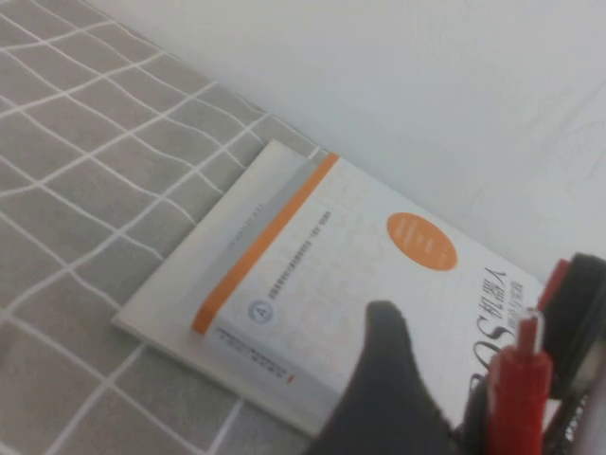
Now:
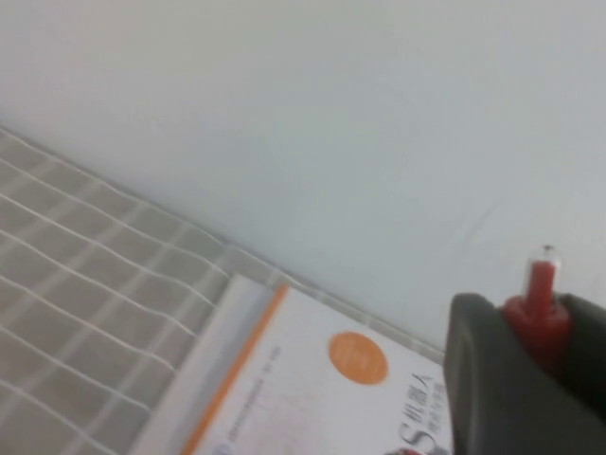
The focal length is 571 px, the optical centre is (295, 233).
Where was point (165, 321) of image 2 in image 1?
[183, 168]
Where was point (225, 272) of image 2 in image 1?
[259, 137]
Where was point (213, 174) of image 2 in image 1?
[252, 18]
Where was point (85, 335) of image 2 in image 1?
[80, 163]
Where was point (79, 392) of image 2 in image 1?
[67, 222]
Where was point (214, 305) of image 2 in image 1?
[245, 168]
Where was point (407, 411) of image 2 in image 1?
[484, 305]
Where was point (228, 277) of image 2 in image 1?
[262, 143]
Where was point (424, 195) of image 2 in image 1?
[523, 48]
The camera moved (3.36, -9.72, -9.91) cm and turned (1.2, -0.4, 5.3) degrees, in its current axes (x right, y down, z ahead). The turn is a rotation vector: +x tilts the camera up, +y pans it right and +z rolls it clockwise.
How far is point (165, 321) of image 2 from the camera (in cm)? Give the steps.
Same point in image 1: (183, 168)
Lens distortion: small
Corrected for the turn = (183, 168) rotated by (-1.2, 0.4, -5.3) degrees = (182, 191)
Parallax in y = 191 - 321 = -130 px
Pixels from centre = 191 - 233 = -42 px
Depth = (focal length × move down - pixels from centre × move ahead) / parallax = (571 × (-9.72) - (-42) × (-9.91)) / (-130) = (-5550.12 - 416.22) / (-130) = -5966.34 / (-130) = 45.9 cm
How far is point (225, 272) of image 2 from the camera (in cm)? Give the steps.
Same point in image 1: (259, 137)
Lens distortion: small
Corrected for the turn = (259, 137) rotated by (-1.2, 0.4, -5.3) degrees = (255, 153)
Parallax in y = 153 - 272 = -119 px
Pixels from centre = 153 - 233 = -80 px
Depth = (focal length × move down - pixels from centre × move ahead) / parallax = (571 × (-9.72) - (-80) × (-9.91)) / (-119) = (-5550.12 - 792.8) / (-119) = -6342.92 / (-119) = 53.3 cm
